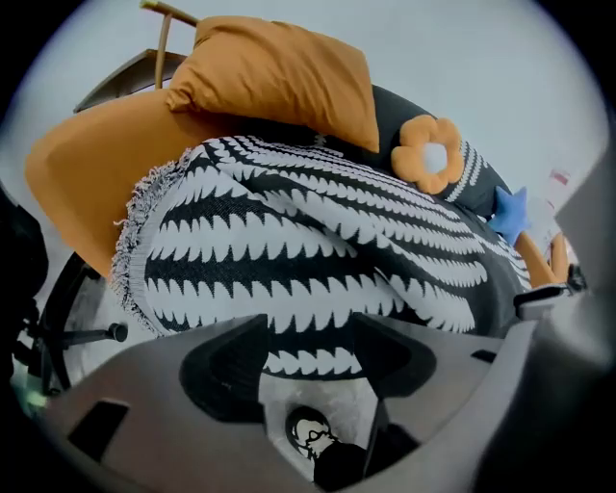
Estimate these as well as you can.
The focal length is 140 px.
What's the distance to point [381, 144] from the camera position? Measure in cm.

About 39cm.

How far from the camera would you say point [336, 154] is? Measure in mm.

About 401mm.

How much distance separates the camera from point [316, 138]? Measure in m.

About 0.40m.

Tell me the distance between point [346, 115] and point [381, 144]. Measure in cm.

About 22cm.

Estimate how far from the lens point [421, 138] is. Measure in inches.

About 13in.

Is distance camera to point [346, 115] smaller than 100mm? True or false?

False.

